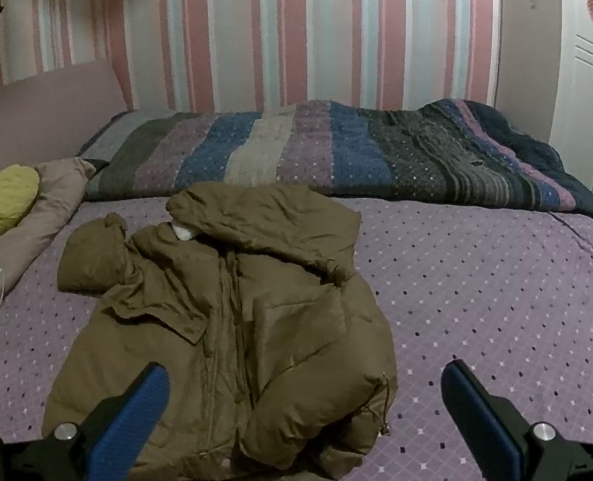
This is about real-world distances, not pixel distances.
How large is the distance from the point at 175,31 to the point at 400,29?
1315 millimetres

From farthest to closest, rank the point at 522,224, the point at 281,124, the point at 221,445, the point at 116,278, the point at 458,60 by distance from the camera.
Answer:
the point at 458,60
the point at 281,124
the point at 522,224
the point at 116,278
the point at 221,445

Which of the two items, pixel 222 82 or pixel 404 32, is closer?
pixel 404 32

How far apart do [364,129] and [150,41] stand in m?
1.506

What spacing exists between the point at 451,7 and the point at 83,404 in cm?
211.8

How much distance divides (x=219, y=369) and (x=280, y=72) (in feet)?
5.863

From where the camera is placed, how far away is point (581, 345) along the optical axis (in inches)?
16.17

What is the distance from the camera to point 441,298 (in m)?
0.561

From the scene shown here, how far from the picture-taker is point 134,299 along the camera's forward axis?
0.527 metres

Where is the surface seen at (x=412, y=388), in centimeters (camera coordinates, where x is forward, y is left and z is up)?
(40.6, -16.2, -20.4)

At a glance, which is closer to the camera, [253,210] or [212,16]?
[253,210]

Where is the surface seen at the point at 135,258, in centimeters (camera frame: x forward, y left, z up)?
(64.7, 34.6, -3.5)

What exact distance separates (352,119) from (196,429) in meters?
1.301

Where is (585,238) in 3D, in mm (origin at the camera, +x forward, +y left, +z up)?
(696, -854, 28)

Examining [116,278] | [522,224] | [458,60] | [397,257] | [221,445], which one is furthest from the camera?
[458,60]

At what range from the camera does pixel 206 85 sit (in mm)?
1839

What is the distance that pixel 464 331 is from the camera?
0.489 metres

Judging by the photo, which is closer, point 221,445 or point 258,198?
point 221,445

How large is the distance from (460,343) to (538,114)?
1356mm

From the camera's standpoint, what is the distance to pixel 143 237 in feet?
2.299

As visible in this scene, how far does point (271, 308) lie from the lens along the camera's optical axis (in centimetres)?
42.1

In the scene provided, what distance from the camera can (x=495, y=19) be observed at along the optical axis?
50.16 inches

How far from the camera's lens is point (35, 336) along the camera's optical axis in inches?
19.22
